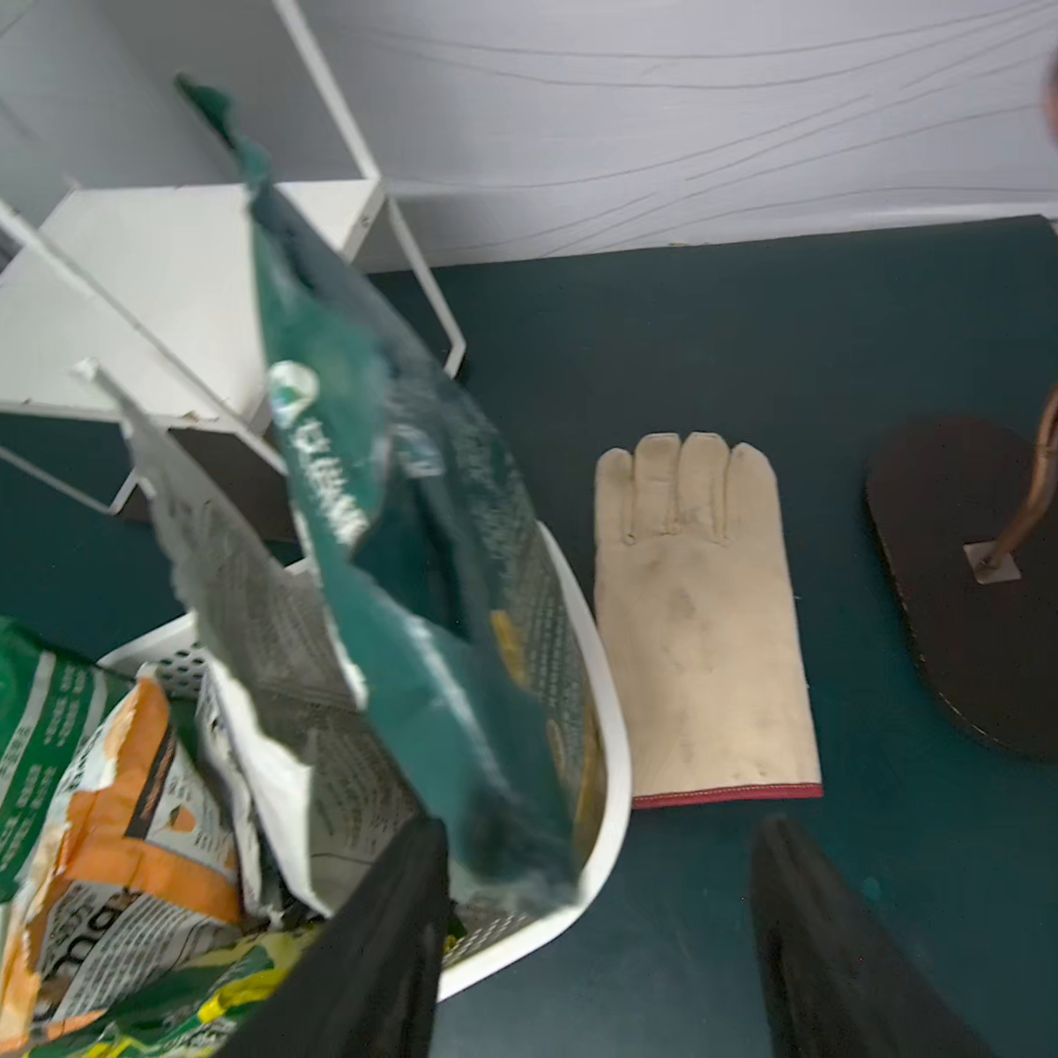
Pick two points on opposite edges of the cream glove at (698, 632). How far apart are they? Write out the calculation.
Real size ~ 25.0 cm
Edges: (669, 434), (724, 800)
Apparent size = sqrt((724 - 669)**2 + (800 - 434)**2) = 370 px
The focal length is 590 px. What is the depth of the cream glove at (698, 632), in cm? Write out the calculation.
Distance from the camera = focal length * real size / apparent size = 590 * 25.0 / 370 = 39.9 cm
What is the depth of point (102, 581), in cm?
53.2
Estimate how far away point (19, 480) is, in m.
0.614
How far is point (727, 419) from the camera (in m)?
0.496
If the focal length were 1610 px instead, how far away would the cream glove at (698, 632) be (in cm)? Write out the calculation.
Distance from the camera = focal length * real size / apparent size = 1610 * 25.0 / 370 = 108.8 cm
